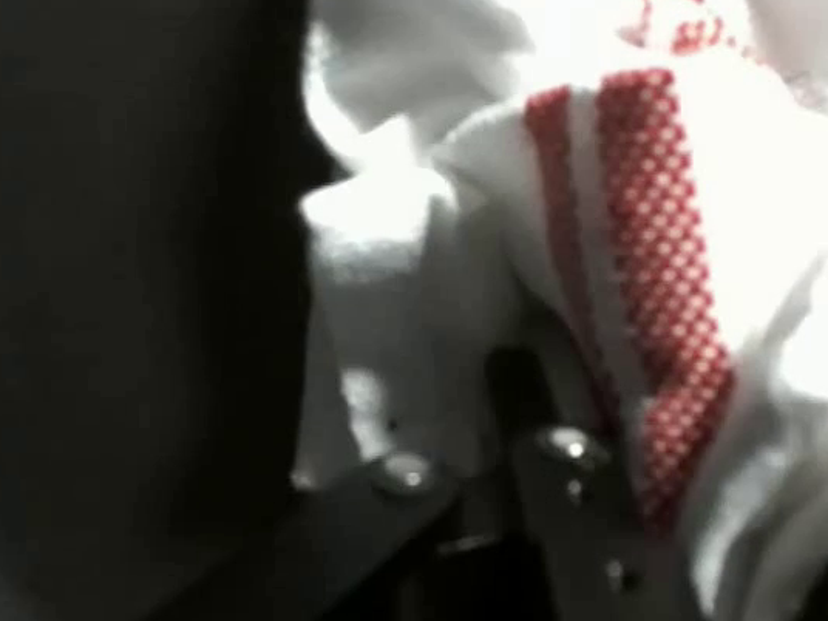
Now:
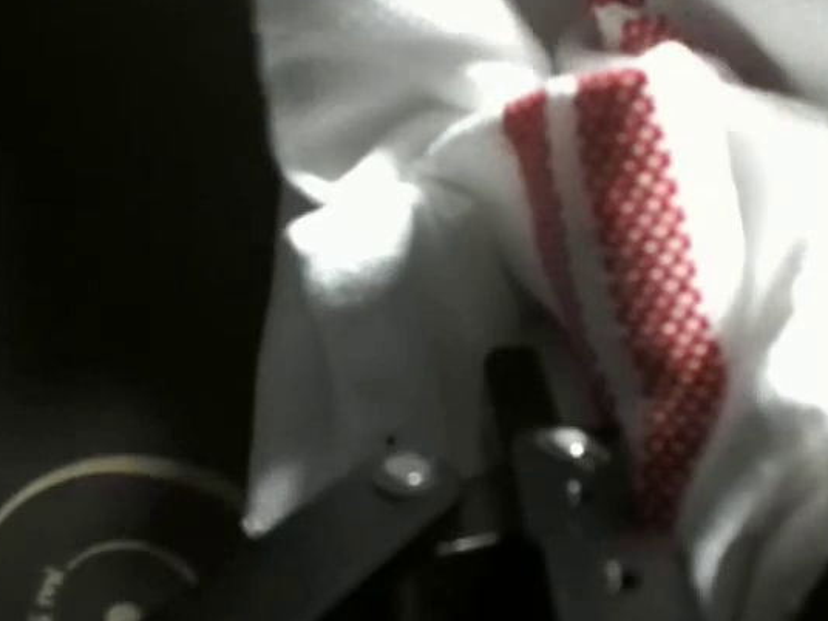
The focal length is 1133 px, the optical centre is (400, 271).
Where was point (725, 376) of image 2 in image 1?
moved
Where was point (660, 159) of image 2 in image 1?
moved
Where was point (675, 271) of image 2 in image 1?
moved
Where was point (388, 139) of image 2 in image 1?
moved
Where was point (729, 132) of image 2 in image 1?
moved
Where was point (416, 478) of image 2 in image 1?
on the gripper
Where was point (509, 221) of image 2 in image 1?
moved
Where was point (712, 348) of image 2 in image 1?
moved
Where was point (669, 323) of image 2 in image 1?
moved
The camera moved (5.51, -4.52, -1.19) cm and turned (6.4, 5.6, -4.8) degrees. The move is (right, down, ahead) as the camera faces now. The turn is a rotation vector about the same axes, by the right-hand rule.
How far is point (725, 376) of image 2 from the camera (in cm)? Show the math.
Match in image 1: it moved, so can't triangulate
Depth by eye ≈ 12.3 cm
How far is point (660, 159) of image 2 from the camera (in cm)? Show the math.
Match in image 1: it moved, so can't triangulate
Depth by eye ≈ 12.2 cm
